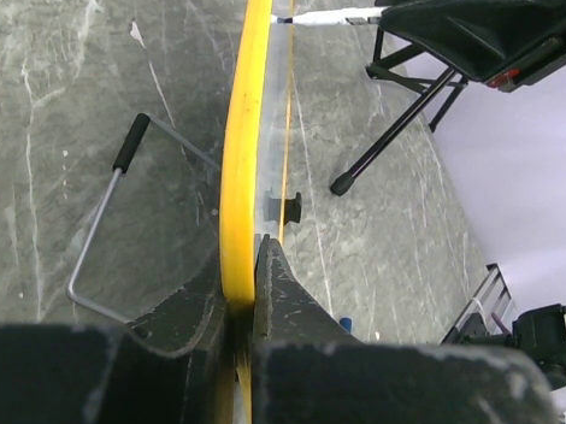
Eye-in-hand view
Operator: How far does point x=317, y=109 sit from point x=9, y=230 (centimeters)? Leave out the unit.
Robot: 39
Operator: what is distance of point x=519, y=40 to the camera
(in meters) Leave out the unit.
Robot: 0.27
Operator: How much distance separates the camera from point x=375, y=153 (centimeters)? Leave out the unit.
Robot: 54
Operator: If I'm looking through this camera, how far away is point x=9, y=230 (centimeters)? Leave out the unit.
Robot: 26
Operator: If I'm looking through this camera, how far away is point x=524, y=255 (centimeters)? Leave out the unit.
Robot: 86
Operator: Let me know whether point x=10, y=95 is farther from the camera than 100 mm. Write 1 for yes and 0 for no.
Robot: 1
